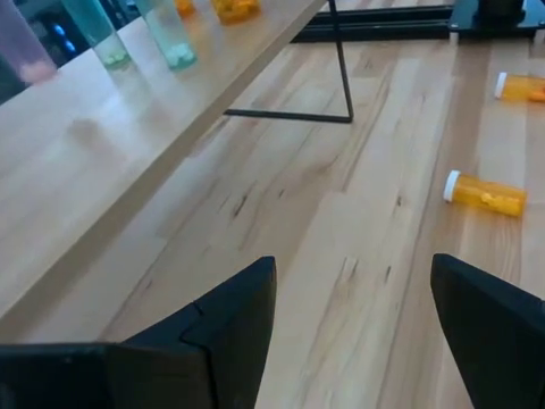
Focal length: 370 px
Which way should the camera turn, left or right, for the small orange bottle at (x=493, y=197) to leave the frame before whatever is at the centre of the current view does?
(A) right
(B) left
B
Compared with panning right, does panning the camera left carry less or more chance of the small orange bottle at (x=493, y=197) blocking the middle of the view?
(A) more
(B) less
B
